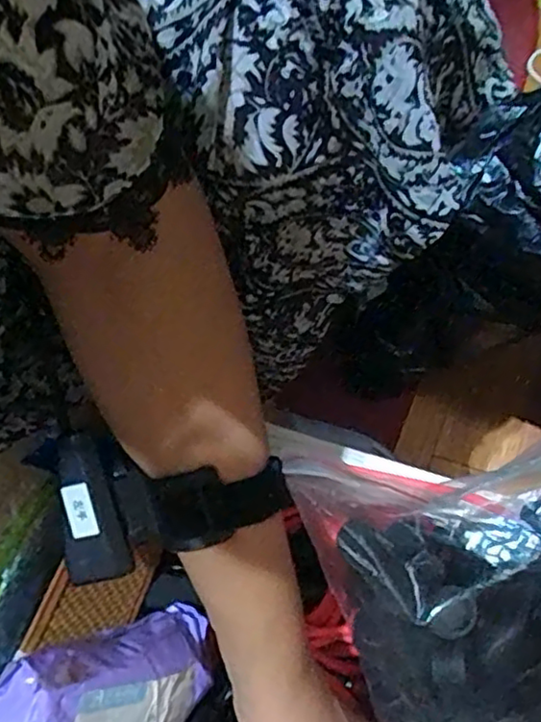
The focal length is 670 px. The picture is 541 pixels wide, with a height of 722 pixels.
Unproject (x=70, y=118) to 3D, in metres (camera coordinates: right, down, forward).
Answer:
(-0.058, -0.071, 0.206)

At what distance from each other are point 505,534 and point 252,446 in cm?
12.1

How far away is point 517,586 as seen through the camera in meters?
0.287

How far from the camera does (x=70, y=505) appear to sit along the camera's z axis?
0.302 metres

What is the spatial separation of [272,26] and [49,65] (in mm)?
90

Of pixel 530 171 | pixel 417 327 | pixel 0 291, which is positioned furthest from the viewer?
pixel 417 327

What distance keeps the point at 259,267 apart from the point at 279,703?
20.0 centimetres

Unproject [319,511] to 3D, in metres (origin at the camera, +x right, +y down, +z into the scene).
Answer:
(0.022, 0.069, 0.299)

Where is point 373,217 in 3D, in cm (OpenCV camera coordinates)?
(4.7, -6.4, 30.4)

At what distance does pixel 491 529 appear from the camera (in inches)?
11.50

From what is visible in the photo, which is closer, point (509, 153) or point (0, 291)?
point (0, 291)

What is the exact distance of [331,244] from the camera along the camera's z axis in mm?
319

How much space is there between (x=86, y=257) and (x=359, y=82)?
12.1 cm

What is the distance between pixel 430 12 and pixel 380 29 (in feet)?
0.101

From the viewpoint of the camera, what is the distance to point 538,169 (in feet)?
1.328

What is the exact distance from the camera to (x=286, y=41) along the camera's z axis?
251 mm

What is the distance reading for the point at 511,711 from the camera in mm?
293

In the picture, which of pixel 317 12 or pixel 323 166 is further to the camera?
pixel 323 166

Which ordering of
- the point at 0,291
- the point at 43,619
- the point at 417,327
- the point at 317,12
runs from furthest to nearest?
the point at 417,327, the point at 43,619, the point at 0,291, the point at 317,12

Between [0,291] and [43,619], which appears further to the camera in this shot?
[43,619]

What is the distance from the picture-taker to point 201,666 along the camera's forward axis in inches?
13.78

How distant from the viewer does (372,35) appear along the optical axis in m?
0.246

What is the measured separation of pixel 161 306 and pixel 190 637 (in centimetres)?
19.4
